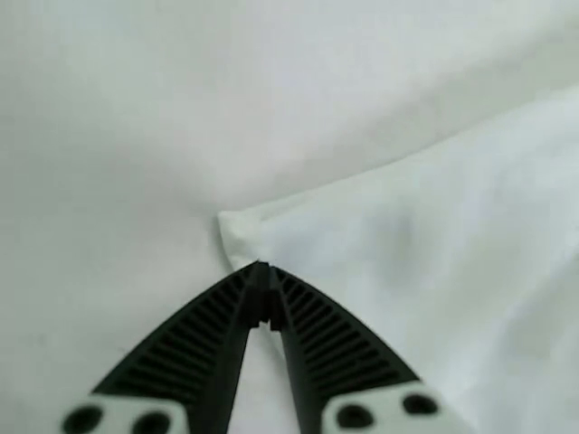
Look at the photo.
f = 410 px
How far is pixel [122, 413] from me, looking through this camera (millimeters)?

Roughly 71 millimeters.

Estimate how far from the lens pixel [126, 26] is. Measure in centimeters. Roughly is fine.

Its depth is about 14 centimeters.

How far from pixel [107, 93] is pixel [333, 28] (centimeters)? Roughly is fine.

Around 8 centimeters, point to point.

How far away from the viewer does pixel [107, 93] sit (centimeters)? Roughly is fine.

Around 15 centimeters.

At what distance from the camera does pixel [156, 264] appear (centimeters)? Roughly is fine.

16 centimeters.

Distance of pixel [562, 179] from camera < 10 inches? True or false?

true

